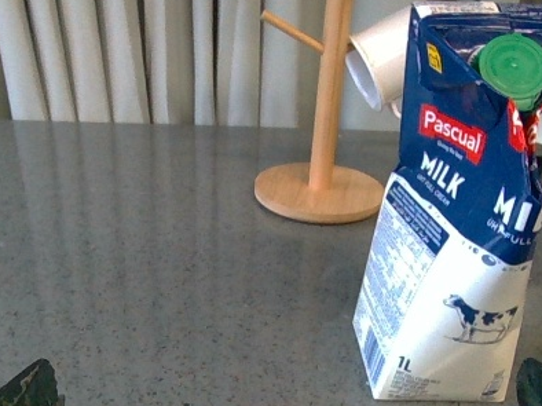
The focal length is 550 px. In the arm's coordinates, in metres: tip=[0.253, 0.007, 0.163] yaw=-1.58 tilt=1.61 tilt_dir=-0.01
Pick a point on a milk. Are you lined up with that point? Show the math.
Milk: pixel (462, 209)
Going straight down, the gripper lands: below the picture
Gap right in the picture ~ 0.100 m
Gap up in the picture ~ 0.151 m
Picture right, in the arm's axes = (cos(yaw), sin(yaw)) = (cos(-1.58), sin(-1.58)) = (-0.009, -1.000)
Picture up, in the arm's axes = (-sin(yaw), cos(yaw)) = (1.000, -0.009)
Move = gap right * picture right + gap up * picture up = 0.100 * (-0.009, -1.000) + 0.151 * (1.000, -0.009) = (0.150, -0.101) m
New position = tip + move = (0.253, 0.007) + (0.150, -0.101) = (0.403, -0.094) m
Distance to move = sqrt(0.150**2 + (-0.101)**2) = 0.181 m
Lined up (within 0.02 m)? 0.181 >= 0.02, so no
